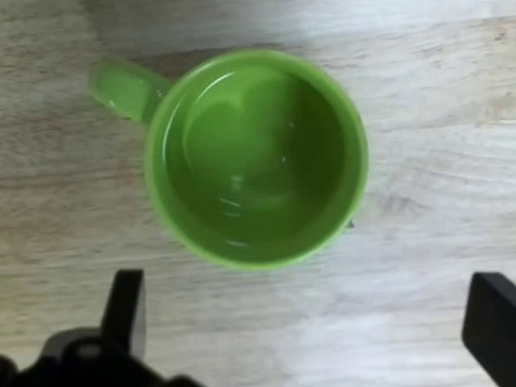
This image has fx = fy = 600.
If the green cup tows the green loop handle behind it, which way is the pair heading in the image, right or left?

right

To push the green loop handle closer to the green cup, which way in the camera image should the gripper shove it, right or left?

right

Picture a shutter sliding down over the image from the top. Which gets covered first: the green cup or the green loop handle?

the green loop handle

